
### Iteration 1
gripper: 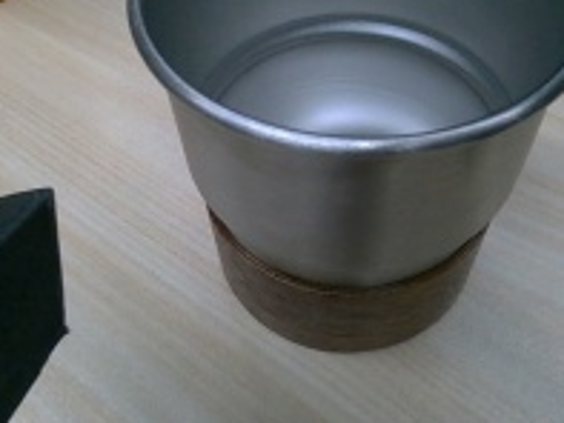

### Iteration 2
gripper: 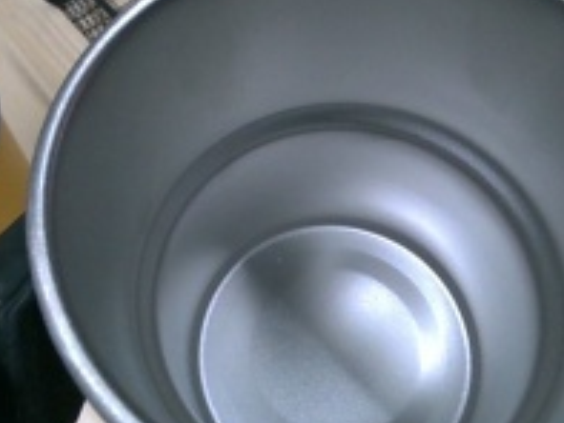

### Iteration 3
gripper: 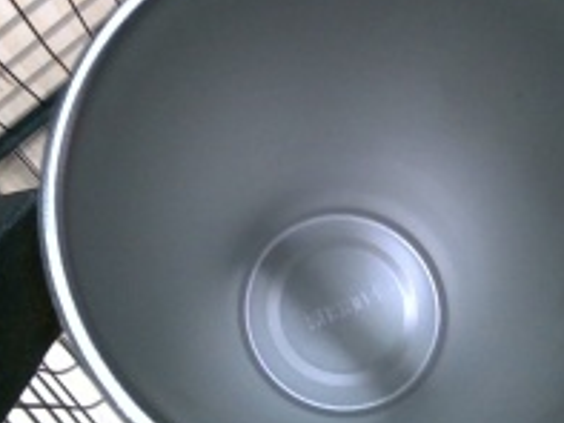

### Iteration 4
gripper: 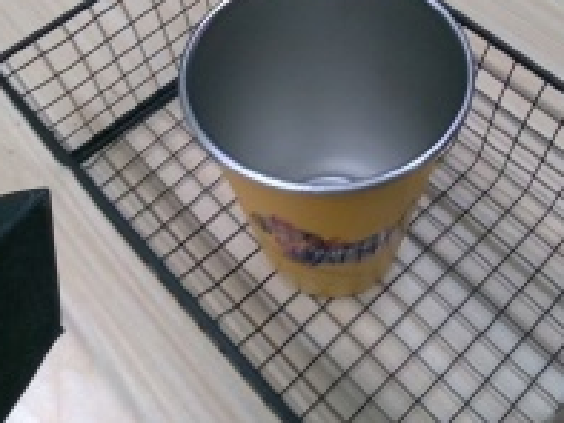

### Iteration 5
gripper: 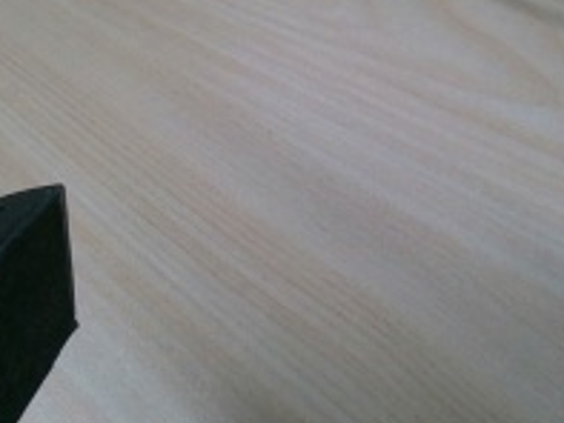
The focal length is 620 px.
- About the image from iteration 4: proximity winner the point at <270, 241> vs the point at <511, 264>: the point at <270, 241>
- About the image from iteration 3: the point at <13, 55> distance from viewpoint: 0.214 metres
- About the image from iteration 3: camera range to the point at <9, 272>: 0.076 metres
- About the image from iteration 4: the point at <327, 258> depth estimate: 0.211 metres
